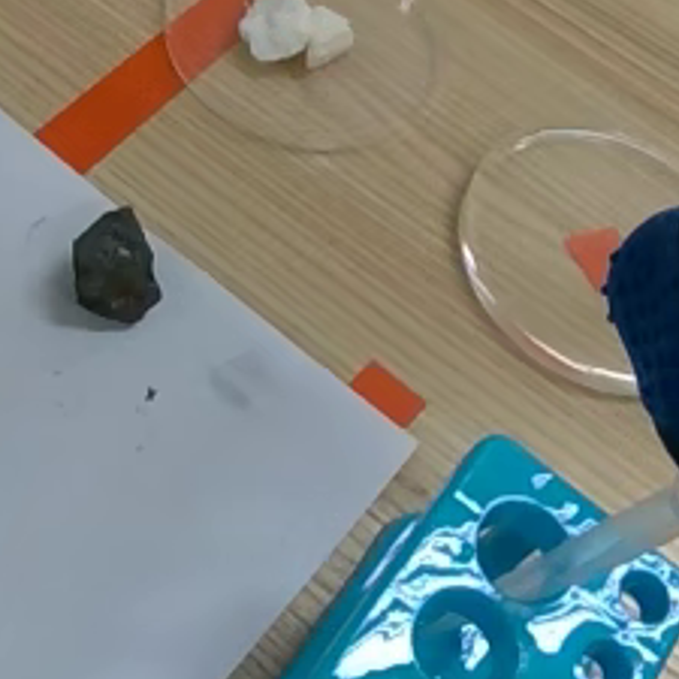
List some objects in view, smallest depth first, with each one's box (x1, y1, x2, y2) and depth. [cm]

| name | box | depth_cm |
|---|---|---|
| dark grey rock | [72, 208, 163, 326] | 30.7 |
| red plastic object | [353, 362, 426, 429] | 32.1 |
| red plastic object | [564, 229, 622, 293] | 35.9 |
| white rock | [305, 6, 356, 69] | 37.2 |

